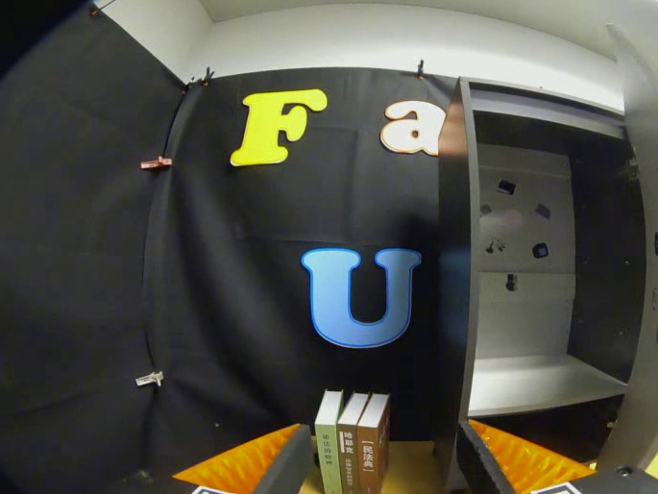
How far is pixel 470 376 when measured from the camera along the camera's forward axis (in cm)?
38.3

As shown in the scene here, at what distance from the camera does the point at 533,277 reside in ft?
2.12

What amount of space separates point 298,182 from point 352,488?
0.89 meters

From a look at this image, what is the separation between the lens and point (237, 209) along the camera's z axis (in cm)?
87.0

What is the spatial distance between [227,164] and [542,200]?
2.975 ft

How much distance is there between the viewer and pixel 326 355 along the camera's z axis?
0.81 meters

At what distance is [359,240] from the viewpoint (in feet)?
2.75

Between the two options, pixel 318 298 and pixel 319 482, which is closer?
pixel 319 482

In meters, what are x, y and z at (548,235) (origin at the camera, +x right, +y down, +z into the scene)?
(0.563, -0.051, 0.654)

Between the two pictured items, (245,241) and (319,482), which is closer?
(319,482)

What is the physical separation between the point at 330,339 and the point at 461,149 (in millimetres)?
635

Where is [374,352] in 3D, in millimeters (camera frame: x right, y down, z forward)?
(120, 331, 800)

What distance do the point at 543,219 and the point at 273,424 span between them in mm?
1046

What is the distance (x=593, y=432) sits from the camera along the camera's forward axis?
14.03 inches

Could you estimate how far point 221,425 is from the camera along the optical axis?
77.9cm

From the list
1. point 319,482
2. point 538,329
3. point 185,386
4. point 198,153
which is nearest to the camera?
point 319,482

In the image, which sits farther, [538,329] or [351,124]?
[351,124]

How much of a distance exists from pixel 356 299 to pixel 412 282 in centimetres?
16.3

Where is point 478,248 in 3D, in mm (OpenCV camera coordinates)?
(211, -2, 399)

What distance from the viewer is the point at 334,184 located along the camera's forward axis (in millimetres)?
862

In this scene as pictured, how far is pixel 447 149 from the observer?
59.4 centimetres

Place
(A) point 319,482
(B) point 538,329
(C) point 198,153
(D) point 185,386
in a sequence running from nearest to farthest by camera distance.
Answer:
1. (A) point 319,482
2. (B) point 538,329
3. (D) point 185,386
4. (C) point 198,153

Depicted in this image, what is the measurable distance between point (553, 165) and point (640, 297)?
486 mm
